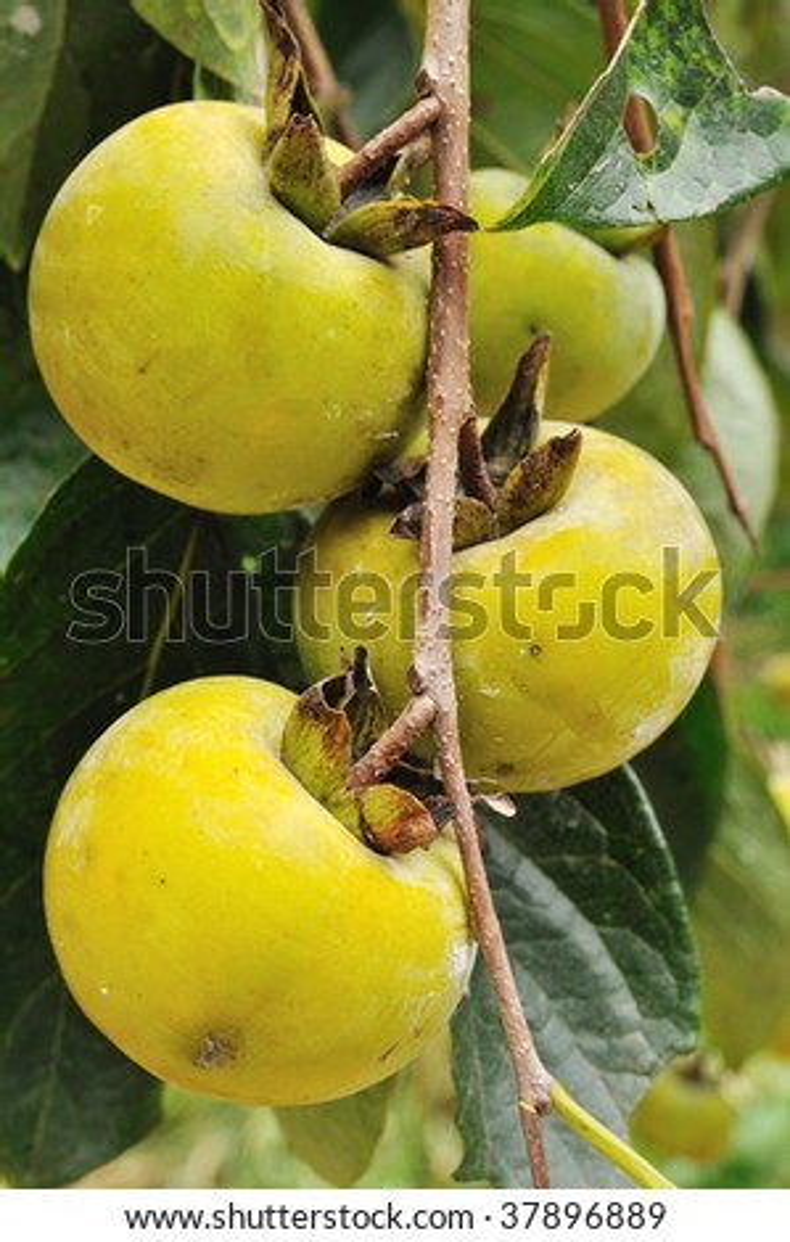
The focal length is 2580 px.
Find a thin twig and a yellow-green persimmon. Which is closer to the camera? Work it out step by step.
Thin twig: at (690, 373), depth ≈ 48.7 cm
Yellow-green persimmon: at (241, 910), depth ≈ 35.6 cm
Depths: 35.6 < 48.7
Closer: yellow-green persimmon
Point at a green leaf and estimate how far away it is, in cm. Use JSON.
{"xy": [577, 976], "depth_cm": 47.8}
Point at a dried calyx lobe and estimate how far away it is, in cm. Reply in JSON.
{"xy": [505, 466], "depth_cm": 40.5}
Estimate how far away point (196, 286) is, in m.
0.38
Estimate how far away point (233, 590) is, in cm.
47.1
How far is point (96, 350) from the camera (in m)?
0.38
